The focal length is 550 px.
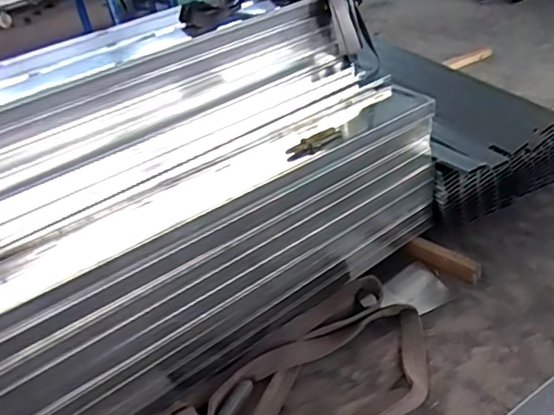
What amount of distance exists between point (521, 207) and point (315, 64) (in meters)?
1.108

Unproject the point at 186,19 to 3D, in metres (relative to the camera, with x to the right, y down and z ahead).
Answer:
(-0.313, -0.653, 1.945)

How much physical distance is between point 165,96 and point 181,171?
0.274 meters

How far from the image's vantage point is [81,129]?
5.559 ft

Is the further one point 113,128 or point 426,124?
point 426,124

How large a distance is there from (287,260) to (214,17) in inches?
36.70

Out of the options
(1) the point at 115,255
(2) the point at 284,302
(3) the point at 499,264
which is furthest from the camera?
(3) the point at 499,264

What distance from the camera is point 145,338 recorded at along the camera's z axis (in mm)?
1553

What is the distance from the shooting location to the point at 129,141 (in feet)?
5.690

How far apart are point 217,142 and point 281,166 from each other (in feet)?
0.735

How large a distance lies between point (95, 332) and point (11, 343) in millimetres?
194

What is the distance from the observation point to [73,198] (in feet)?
5.266

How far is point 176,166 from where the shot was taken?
1726 mm

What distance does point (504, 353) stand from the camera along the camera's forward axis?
1723mm

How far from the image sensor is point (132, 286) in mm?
1467

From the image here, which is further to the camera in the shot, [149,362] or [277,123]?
[277,123]

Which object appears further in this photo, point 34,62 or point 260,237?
point 34,62

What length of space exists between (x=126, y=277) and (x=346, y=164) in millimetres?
765

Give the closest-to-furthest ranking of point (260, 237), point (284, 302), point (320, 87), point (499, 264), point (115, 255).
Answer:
point (115, 255) < point (260, 237) < point (284, 302) < point (320, 87) < point (499, 264)

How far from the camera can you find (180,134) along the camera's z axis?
5.817 ft

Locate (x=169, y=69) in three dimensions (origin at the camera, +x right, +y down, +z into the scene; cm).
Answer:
(-34.5, -44.4, 180.9)

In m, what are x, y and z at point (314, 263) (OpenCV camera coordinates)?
(0.127, 0.190, 1.870)

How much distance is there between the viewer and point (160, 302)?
1.540 metres
